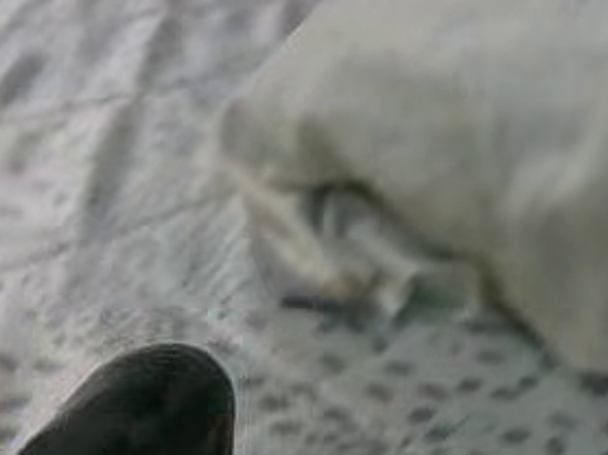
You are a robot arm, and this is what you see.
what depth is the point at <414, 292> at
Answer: ~11.5 in
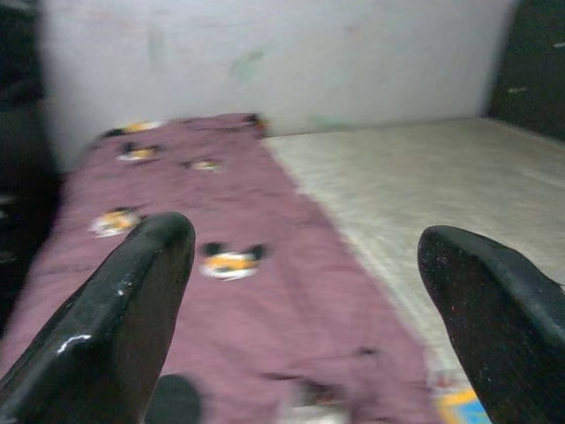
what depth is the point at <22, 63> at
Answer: ~34.0 in
